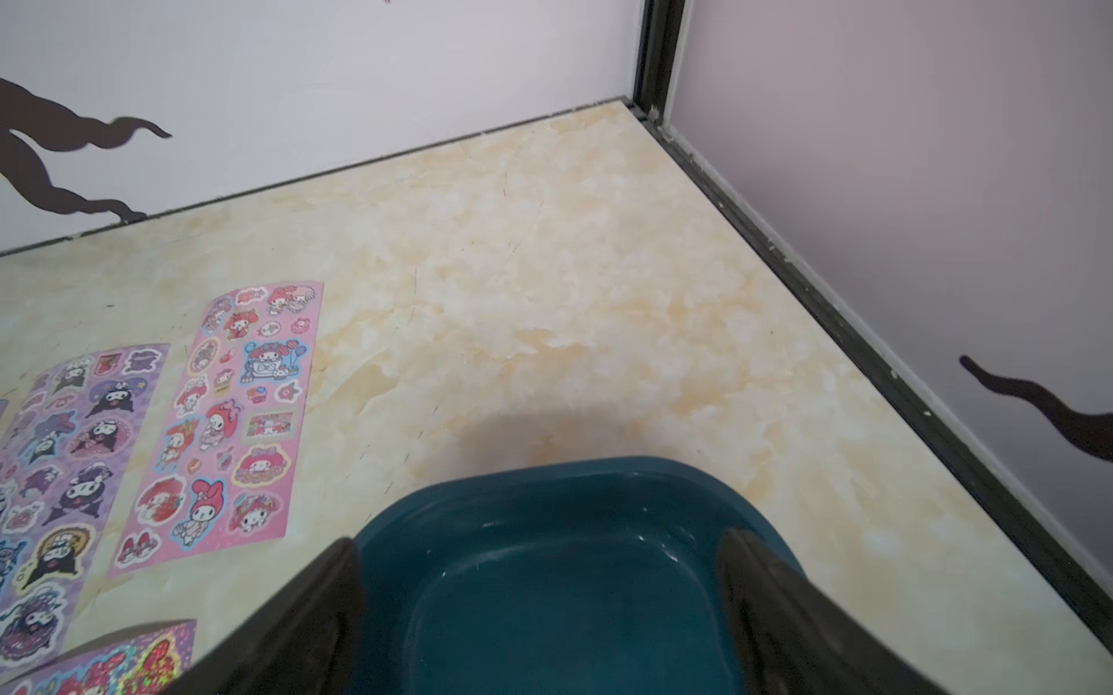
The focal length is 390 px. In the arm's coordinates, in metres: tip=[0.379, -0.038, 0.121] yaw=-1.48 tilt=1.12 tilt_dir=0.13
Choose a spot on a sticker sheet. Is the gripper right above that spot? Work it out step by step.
Sticker sheet: at (210, 503)
Where the gripper would land: (560, 601)
Error right in the image ~ -0.190 m
Error up in the image ~ 0.041 m
Image right, in the arm's axes = (cos(yaw), sin(yaw)) = (cos(-1.48), sin(-1.48)) = (0.091, -0.996)
Image up, in the arm's axes = (-sin(yaw), cos(yaw)) = (0.996, 0.091)
Move = error right * image right + error up * image up = -0.190 * (0.091, -0.996) + 0.041 * (0.996, 0.091) = (0.024, 0.193) m
Goal = tip + move = (0.379, -0.038) + (0.024, 0.193) = (0.403, 0.155) m
Length of the move = sqrt(0.024**2 + 0.193**2) = 0.194 m
Lined up (within 0.02 m)? 0.194 >= 0.02, so no
